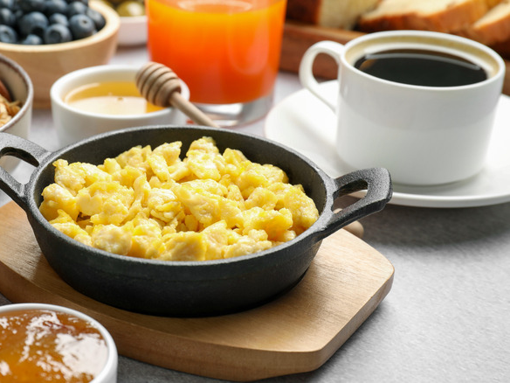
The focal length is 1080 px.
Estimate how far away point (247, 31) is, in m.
0.69
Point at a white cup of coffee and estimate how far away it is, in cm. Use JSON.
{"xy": [411, 102], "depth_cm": 58.7}
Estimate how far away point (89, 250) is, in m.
0.48
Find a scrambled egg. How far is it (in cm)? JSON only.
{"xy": [178, 203], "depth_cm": 52.2}
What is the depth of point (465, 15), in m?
0.75
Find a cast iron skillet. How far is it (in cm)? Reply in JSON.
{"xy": [182, 276], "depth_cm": 47.8}
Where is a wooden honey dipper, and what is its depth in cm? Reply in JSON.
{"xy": [168, 92], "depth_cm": 65.1}
